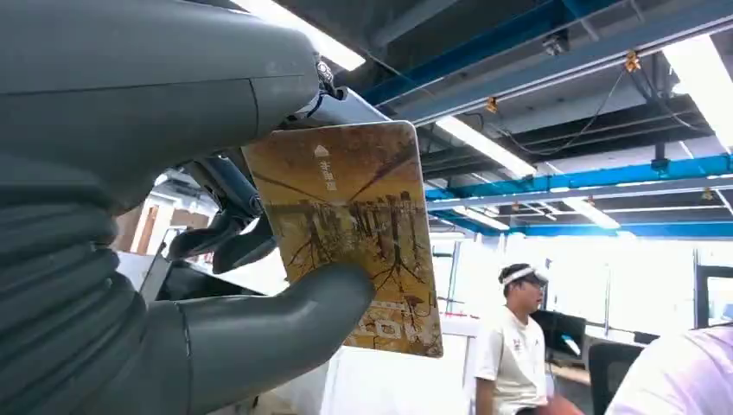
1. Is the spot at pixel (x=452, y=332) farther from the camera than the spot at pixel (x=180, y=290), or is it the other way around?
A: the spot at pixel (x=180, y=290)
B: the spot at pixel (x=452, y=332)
A
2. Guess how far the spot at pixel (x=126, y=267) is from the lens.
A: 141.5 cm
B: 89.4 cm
A
